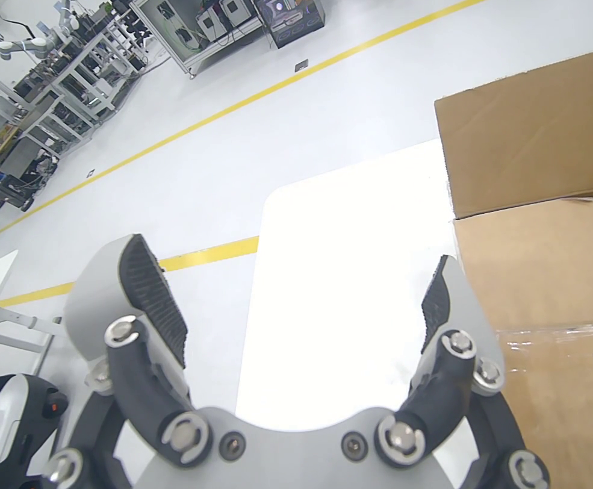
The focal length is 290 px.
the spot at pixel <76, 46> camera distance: 3726 mm
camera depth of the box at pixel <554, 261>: 236 mm
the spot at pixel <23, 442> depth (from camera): 1267 mm
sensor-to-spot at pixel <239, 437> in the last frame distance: 60 mm
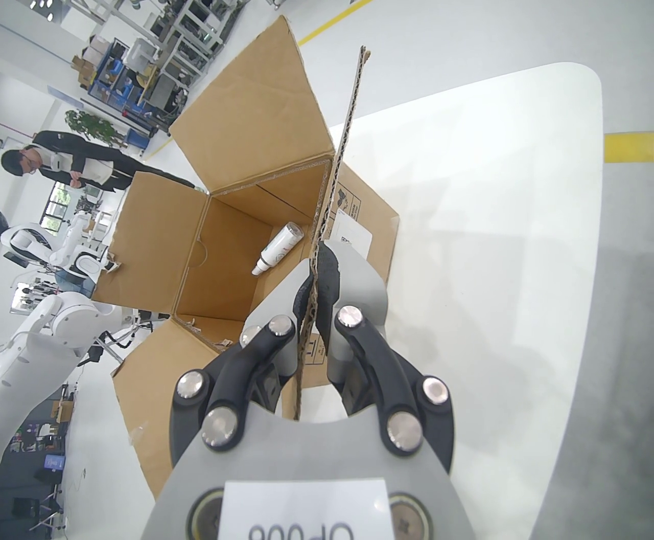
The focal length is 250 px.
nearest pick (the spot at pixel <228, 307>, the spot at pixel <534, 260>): The spot at pixel <534, 260>
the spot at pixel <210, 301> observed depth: 398 mm
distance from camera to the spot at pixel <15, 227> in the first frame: 3687 mm
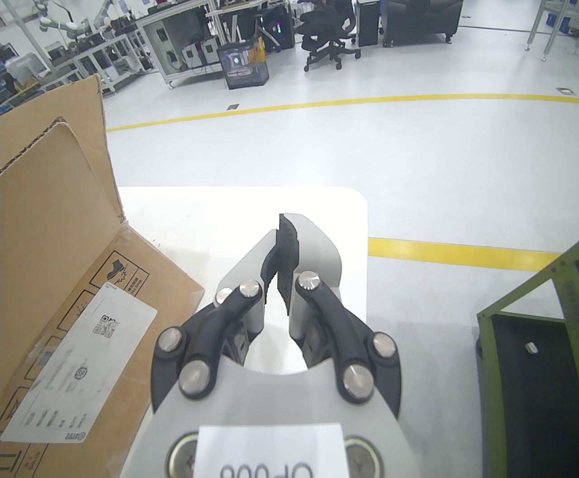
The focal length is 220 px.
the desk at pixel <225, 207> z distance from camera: 420 mm
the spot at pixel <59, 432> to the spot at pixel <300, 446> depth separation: 101 mm
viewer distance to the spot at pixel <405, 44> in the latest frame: 2489 mm
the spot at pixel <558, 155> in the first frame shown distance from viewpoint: 246 mm
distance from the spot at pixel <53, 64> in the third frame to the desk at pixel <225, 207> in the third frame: 5307 mm
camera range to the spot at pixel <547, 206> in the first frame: 260 mm
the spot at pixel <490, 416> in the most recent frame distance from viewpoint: 504 mm
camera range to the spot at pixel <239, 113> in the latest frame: 2108 mm
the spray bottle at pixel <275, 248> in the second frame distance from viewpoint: 395 mm
